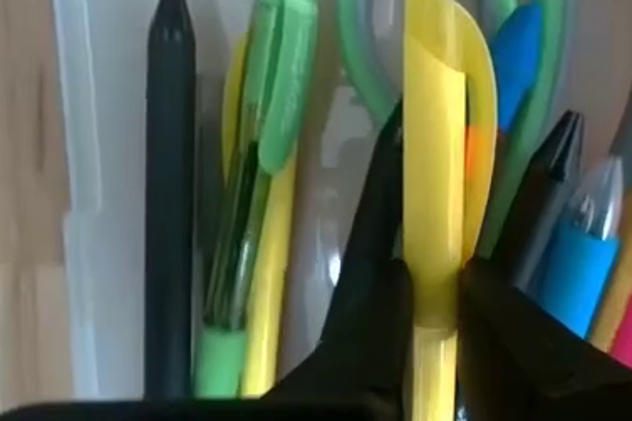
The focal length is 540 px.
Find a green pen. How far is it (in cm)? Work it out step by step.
Pixel: (279, 61)
Edge pixels: (237, 137), (292, 146)
Apparent span = √((292 − 237)² + (146 − 137)²) = 56 px
True span ≈ 1.1 cm
Depth = focal length × true span / apparent span = 540 × 1.1 / 56 = 10.6 cm
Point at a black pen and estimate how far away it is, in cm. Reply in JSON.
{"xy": [171, 37], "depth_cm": 11.0}
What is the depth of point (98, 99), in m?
0.133
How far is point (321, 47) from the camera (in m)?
0.121
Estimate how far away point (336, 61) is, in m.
0.121
